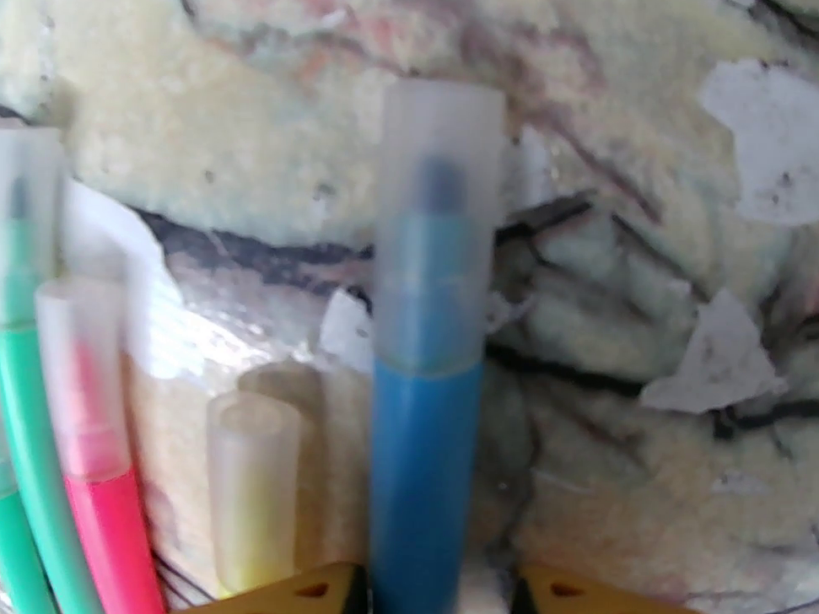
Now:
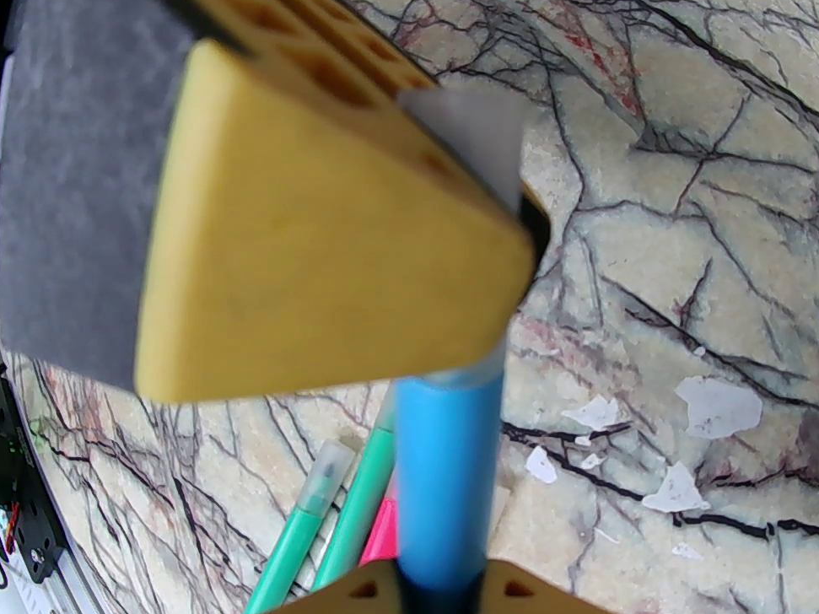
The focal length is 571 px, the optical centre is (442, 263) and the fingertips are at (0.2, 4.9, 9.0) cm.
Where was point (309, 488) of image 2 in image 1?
out of view
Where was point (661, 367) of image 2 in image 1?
[650, 33]
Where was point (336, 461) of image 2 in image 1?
out of view
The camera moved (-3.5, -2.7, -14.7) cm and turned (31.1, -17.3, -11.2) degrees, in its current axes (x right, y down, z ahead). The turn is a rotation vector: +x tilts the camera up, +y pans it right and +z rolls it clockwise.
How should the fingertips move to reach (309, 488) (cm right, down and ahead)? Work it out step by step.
In image 1: out of view, so can't triangulate
Estimated depth ≈ 23.6 cm
Right of the camera ≈ -6.0 cm
Down from the camera ≈ 10.1 cm
Offset = (right, down, depth) - fingertips = (-6.0, 10.1, 23.6) - (0.2, 4.9, 9.0) = (-6.2, 5.2, 14.6) cm
Between the fingers? no
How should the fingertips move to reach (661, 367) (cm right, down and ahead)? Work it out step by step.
In image 1: (650, 33)
Lens distortion: small
With the camera's turn undone = (650, 33) rotated by (-31.1, 17.3, 11.2) degrees = (879, 413)
Shift in x = 879 - 661 = 218 px
Pixels from centre = 879 - 442 = 437 px
Depth = (focal length · move right - pixels from centre · move ahead) / shift = (571 · (-3.5) - 437 · (-14.7)) / 218 = (-1998.5 - (-6423.9)) / 218 = 4425.4 / 218 = 20.3 cm
Right of the camera ≈ 8.4 cm
Down from the camera ≈ 4.0 cm
Offset = (right, down, depth) - fingertips = (8.4, 4.0, 20.3) - (0.2, 4.9, 9.0) = (8.2, -0.9, 11.3) cm
Between the fingers? no
